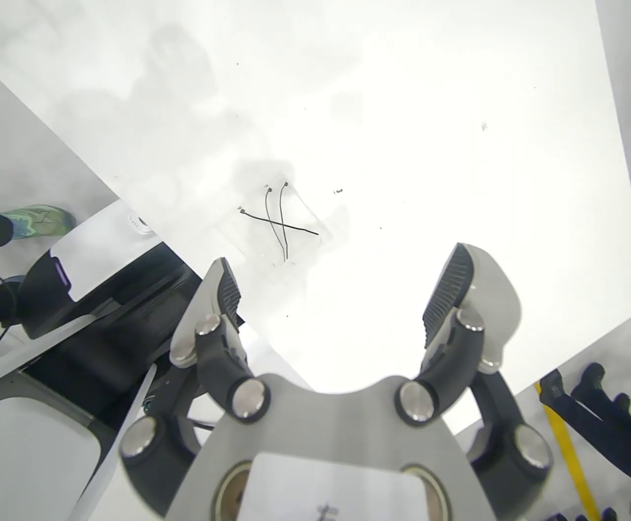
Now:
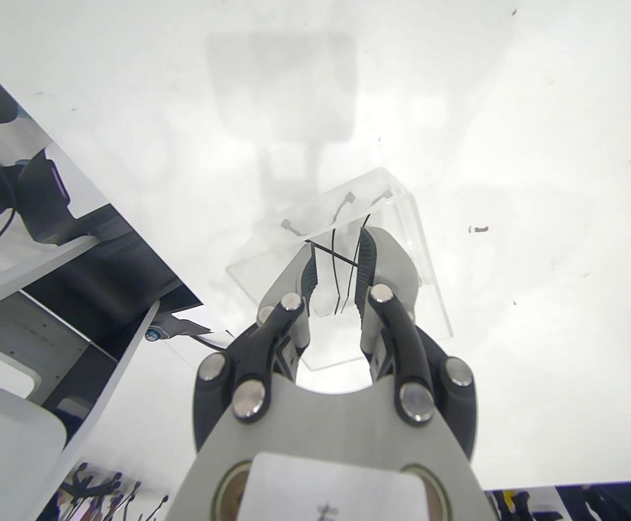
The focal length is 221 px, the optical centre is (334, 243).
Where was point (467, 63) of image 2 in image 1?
[296, 126]
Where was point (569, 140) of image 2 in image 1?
[351, 143]
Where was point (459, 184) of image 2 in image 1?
[317, 171]
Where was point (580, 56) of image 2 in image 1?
[336, 114]
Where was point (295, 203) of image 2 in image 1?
[243, 199]
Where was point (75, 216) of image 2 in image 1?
[74, 299]
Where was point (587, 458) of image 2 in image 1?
[524, 352]
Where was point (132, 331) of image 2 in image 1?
[131, 398]
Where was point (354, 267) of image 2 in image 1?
[284, 227]
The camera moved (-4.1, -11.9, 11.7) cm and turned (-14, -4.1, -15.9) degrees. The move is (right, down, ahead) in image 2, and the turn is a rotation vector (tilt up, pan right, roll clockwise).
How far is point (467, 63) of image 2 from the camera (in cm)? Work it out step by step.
In image 1: (296, 126)
Lens distortion: small
Corrected for the turn = (296, 126) rotated by (14, 4.1, 15.9) degrees = (354, 41)
Parallax in x = 354 − 467 = -113 px
Pixels from centre = 354 − 334 = 20 px
Depth = (focal length × move right − pixels from centre × move ahead) ÷ parallax = (221 × (-4.1) − 20 × 11.7) ÷ (-113) = (-906.1 − 234) ÷ (-113) = -1140.1 ÷ (-113) = 10.1 cm
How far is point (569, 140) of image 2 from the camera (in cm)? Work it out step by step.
In image 1: (351, 143)
Lens distortion: small
Corrected for the turn = (351, 143) rotated by (14, 4.1, 15.9) degrees = (411, 80)
Parallax in x = 411 − 569 = -158 px
Pixels from centre = 411 − 334 = 77 px
Depth = (focal length × move right − pixels from centre × move ahead) ÷ parallax = (221 × (-4.1) − 77 × 11.7) ÷ (-158) = (-906.1 − 900.9) ÷ (-158) = -1807 ÷ (-158) = 11.4 cm
